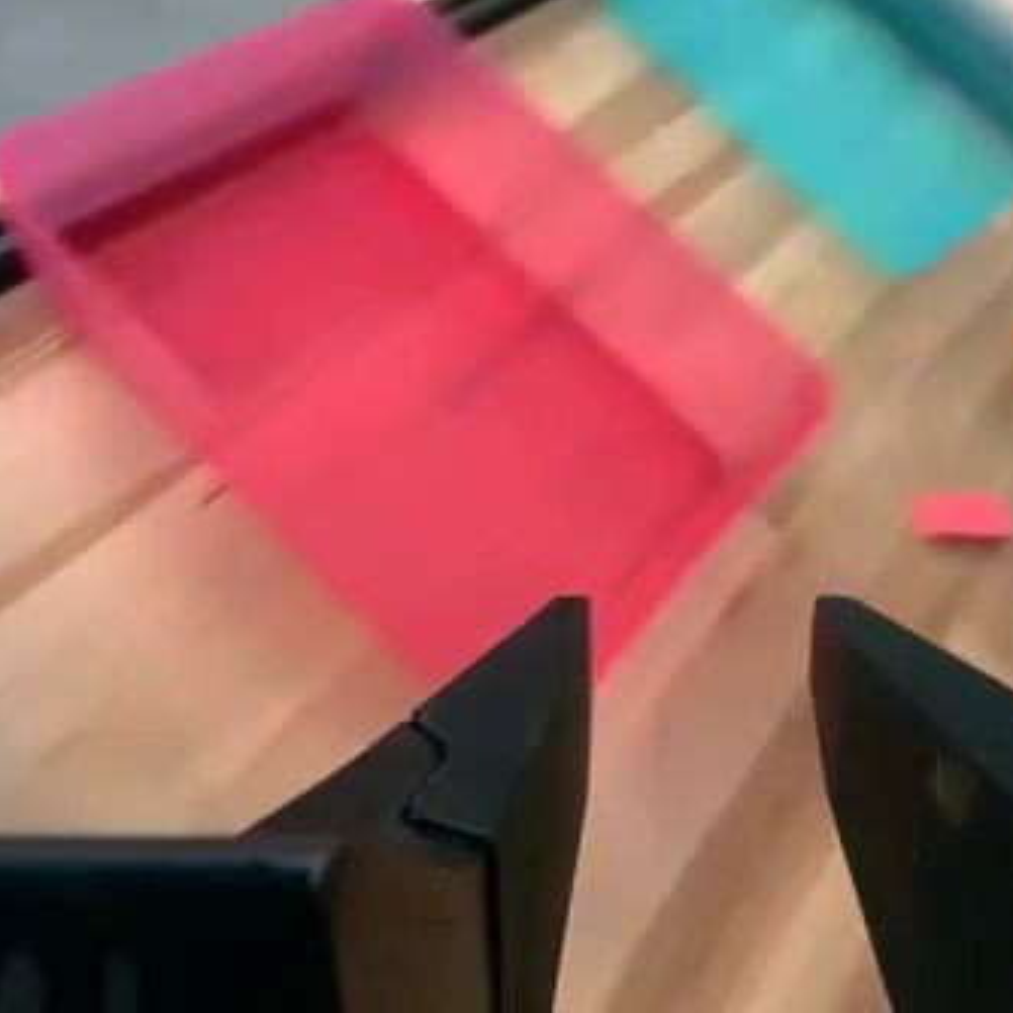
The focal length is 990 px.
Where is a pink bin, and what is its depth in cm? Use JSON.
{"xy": [368, 280], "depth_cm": 40.9}
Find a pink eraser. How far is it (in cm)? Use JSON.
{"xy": [962, 514], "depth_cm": 47.1}
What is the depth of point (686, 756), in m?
0.365
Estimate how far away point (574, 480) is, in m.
0.402
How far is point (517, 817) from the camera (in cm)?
6.3
